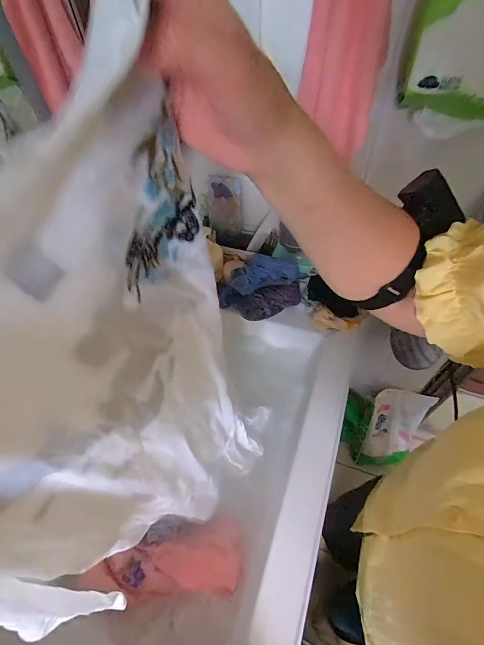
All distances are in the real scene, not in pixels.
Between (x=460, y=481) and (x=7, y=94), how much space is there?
0.915m

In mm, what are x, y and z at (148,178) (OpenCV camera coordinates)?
(-58, -88, 198)

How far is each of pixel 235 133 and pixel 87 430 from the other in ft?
0.674

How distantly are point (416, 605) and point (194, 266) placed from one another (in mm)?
328

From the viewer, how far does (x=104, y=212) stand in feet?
0.566

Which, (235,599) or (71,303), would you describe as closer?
(71,303)

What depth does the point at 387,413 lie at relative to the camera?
1.142 meters

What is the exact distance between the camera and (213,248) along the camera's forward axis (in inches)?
29.62

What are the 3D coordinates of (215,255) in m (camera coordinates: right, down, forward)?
(-0.062, -0.158, 0.758)

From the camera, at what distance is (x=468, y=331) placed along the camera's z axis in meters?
0.283

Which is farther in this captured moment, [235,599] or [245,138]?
[235,599]

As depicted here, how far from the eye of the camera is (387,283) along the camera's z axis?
0.293 m

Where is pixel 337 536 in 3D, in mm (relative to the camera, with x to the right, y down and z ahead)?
(274, 613, 932)

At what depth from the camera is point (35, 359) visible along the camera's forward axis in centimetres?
15.3

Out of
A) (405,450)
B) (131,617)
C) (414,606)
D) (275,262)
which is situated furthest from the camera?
(405,450)

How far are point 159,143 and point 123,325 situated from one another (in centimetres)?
11.4

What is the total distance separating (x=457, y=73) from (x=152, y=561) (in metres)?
0.793

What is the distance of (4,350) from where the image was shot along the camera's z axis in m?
0.139

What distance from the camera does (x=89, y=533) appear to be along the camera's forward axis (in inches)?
11.68

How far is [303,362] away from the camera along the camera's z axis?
734 mm

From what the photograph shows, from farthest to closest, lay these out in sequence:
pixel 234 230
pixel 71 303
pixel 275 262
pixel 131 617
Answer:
pixel 234 230 → pixel 275 262 → pixel 131 617 → pixel 71 303

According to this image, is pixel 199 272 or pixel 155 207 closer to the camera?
pixel 155 207

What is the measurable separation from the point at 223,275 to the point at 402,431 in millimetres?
882
